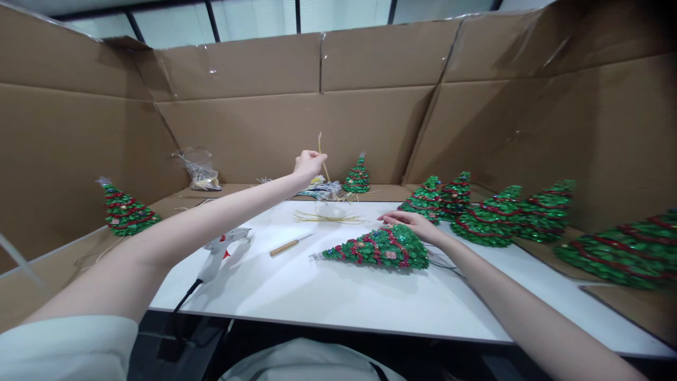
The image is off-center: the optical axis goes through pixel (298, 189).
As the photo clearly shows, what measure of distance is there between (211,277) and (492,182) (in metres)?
0.99

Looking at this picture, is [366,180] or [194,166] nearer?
[366,180]

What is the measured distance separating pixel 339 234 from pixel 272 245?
165mm

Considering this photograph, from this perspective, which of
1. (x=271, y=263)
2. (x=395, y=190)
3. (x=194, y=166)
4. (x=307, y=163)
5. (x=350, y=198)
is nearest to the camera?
(x=307, y=163)

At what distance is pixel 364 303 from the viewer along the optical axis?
25.5 centimetres

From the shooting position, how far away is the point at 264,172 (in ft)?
2.38

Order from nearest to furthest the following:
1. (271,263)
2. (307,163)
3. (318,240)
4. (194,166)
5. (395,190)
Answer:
(307,163), (271,263), (318,240), (395,190), (194,166)

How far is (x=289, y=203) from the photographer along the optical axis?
1.888ft

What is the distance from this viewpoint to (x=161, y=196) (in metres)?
0.67

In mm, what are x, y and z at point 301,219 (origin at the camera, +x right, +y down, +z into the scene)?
(9, 115, 482)

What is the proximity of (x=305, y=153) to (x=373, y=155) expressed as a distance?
1.312 feet

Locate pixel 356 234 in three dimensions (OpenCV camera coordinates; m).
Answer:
(0.143, 0.147, 0.407)

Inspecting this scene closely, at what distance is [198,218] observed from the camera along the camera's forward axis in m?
0.20

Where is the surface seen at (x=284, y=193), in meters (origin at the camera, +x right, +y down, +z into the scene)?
(-0.022, 0.010, 0.266)

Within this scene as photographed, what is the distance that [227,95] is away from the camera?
0.57 meters

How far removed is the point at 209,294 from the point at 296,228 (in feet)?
0.78

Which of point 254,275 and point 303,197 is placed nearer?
point 254,275

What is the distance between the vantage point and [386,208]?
52.5cm

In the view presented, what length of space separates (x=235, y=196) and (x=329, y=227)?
0.30 metres

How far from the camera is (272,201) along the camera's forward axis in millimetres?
255

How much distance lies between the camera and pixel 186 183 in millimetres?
752

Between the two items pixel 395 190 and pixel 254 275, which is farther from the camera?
pixel 395 190

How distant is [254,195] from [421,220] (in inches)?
13.38
